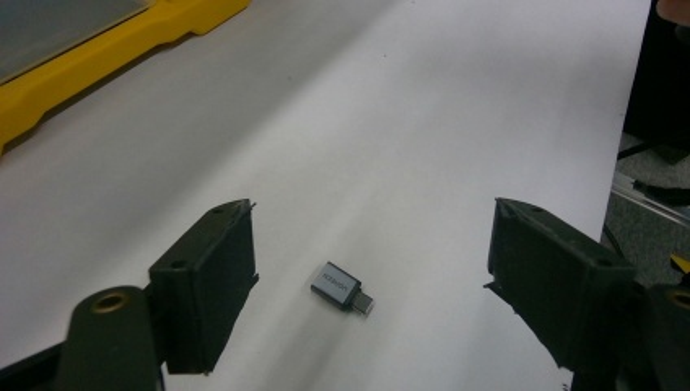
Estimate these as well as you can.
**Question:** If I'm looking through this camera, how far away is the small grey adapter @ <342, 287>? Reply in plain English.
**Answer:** It's about 0.151 meters away.

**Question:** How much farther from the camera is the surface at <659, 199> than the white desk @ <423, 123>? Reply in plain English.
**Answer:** 0.906 meters, approximately.

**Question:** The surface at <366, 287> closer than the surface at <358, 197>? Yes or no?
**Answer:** yes

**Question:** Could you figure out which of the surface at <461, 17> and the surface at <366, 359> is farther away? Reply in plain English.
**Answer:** The surface at <461, 17> sits farther back.

